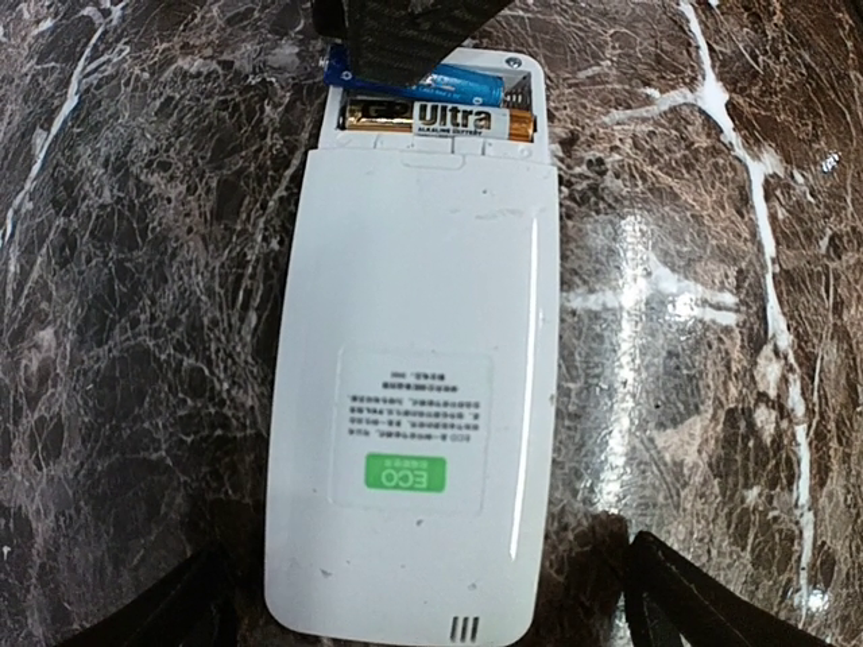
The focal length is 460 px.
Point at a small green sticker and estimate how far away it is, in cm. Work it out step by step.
Location: (387, 471)
Opposite edges: (366, 471), (446, 475)
Apparent size = √((446 − 366)² + (475 − 471)²) = 80 px
True size ≈ 1.5 cm
Depth = focal length × true size / apparent size = 460 × 1.5 / 80 = 8.6 cm
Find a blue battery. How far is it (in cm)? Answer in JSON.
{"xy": [451, 84], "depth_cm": 9.6}
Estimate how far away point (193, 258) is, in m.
0.11
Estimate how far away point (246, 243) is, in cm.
10.8
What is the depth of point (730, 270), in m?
0.10
